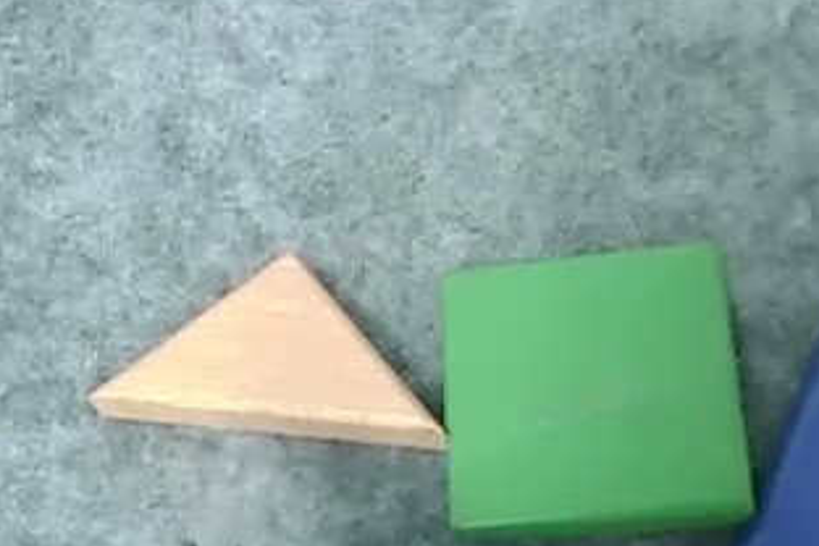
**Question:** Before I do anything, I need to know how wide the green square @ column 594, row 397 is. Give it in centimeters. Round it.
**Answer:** 4

